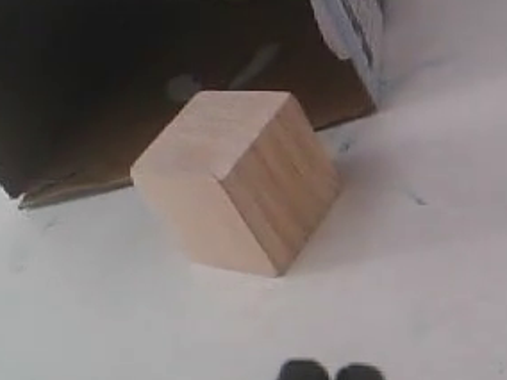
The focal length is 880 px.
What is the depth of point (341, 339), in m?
0.35
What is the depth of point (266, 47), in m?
0.57
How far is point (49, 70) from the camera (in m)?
0.57
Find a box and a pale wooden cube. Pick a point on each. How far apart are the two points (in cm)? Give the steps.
Box: pixel (93, 0), depth ≈ 62.5 cm
Pale wooden cube: pixel (240, 179), depth ≈ 37.1 cm
Difference in the image plane ≈ 18.5 cm
Depth difference = 62.5 − 37.1 = 25.4 cm
Distance = √(difference in the image plane² + depth difference²) = √(18.5² + 25.4²) = 31.4 cm
